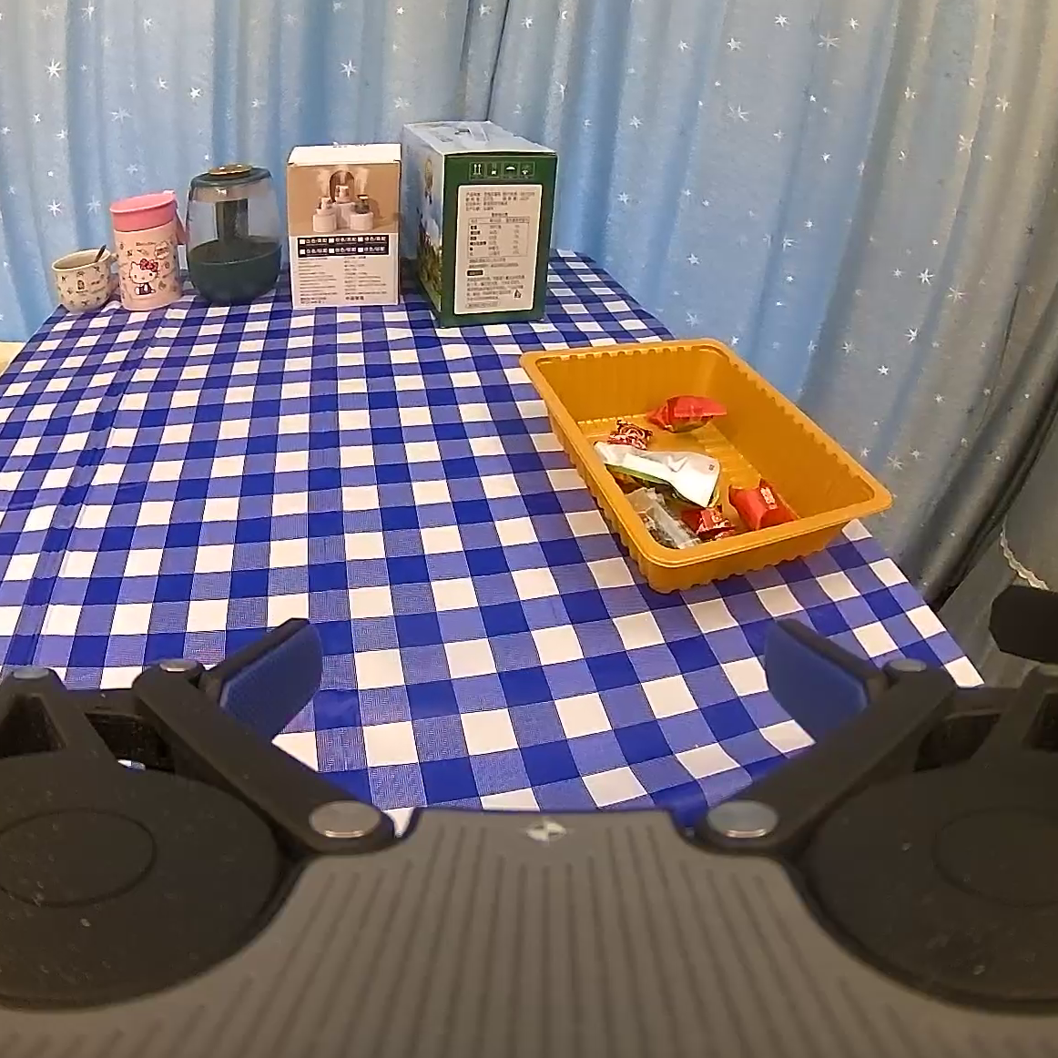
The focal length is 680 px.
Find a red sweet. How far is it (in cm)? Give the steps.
Pixel: (686, 412)
Endpoints: (653, 423), (717, 402)
Size in pixels = √((717 - 653)² + (423 - 402)²) = 67 px
Actual size ≈ 6.3 cm
Distance = focal length · actual size / size in pixels = 680 · 6.3 / 67 = 63.9 cm
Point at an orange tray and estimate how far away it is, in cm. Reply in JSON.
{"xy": [590, 386], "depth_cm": 61.4}
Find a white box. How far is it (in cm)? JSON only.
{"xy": [342, 193], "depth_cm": 71.0}
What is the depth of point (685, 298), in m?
1.13
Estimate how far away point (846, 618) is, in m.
0.45
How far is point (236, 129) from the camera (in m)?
0.91
